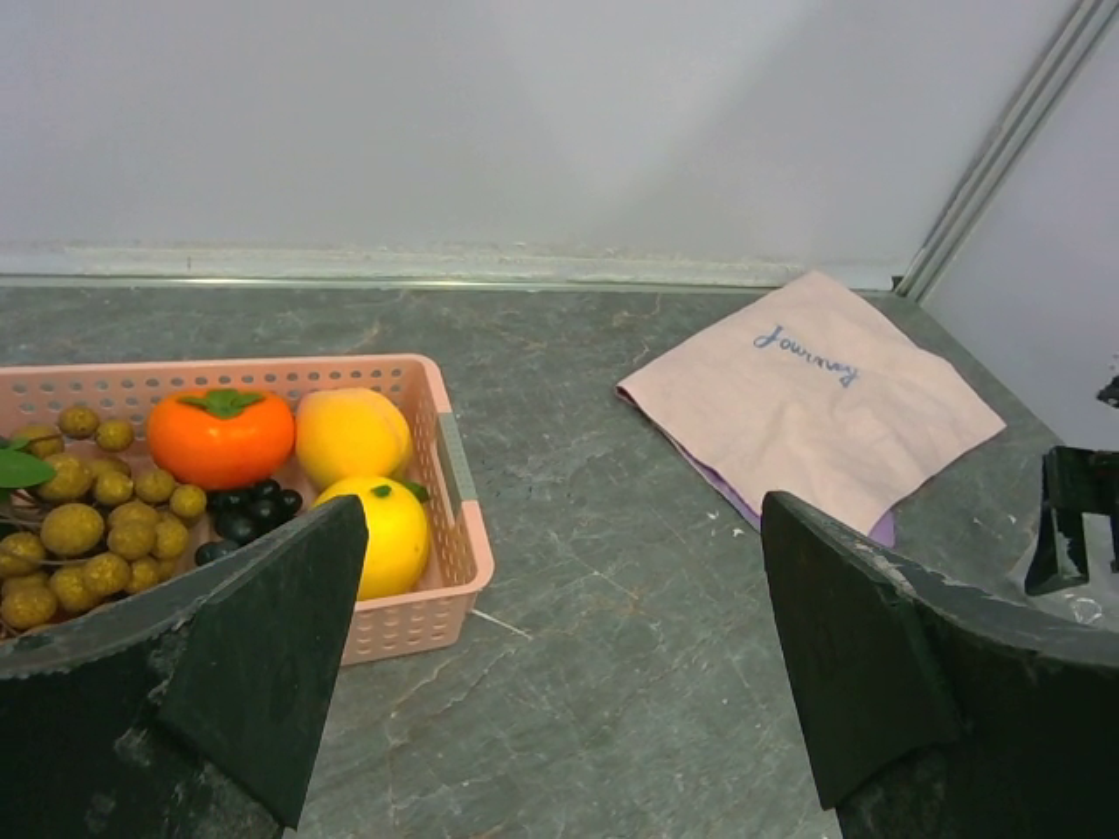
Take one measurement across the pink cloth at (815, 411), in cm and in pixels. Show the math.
Physical size ≈ 26.4 cm
Edges: (729, 317), (896, 500)
Size in the image = √((896 − 729)² + (500 − 317)²) = 248 px
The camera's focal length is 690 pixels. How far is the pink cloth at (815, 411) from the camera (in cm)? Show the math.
Distance from the camera = focal length × physical size ÷ size in the image = 690 × 26.4 ÷ 248 = 73.5 cm
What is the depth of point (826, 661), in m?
0.111
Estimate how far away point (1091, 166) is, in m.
0.788
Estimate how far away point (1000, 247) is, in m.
0.894
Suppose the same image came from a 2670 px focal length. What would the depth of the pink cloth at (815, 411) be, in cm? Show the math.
Distance from the camera = focal length × physical size ÷ size in the image = 2670 × 26.4 ÷ 248 = 284.2 cm
